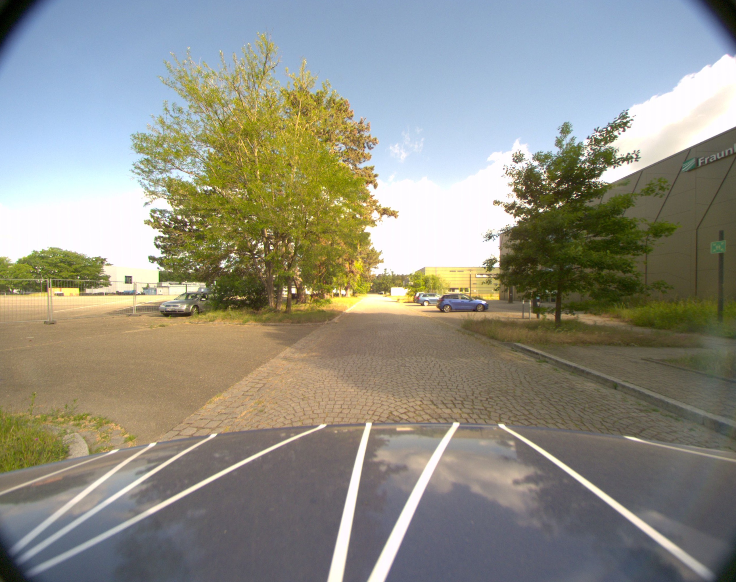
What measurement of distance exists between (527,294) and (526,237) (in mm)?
2362

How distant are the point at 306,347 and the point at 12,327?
45.8 feet

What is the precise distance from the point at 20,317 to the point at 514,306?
3588 centimetres

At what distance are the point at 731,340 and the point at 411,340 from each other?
10010mm

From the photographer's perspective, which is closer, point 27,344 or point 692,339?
point 27,344

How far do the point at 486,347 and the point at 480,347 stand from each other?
0.19 meters

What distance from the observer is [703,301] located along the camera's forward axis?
12799 mm

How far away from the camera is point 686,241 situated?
1565 centimetres

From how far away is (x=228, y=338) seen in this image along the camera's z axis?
30.3ft

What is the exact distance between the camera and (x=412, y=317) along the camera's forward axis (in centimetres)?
1696

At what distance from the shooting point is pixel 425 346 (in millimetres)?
7771

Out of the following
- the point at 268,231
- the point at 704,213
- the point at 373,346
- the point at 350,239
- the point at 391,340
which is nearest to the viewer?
the point at 373,346

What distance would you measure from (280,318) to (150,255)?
39.7 feet

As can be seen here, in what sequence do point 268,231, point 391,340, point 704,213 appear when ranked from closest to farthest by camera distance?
1. point 391,340
2. point 268,231
3. point 704,213

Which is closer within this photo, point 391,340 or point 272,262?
point 391,340

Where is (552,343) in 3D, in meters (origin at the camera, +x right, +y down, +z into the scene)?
(5.22, 1.41, 7.35)

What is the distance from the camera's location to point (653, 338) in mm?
7766

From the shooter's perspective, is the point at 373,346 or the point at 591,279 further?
the point at 591,279

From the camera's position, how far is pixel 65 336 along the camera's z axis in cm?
947

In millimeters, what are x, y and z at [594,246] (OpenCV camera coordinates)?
(7068, -1474, 8119)

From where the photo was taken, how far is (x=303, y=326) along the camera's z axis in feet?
39.6

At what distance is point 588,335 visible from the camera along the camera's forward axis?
8.59m

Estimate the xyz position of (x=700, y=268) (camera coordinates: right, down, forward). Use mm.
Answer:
(19167, -1439, 14983)
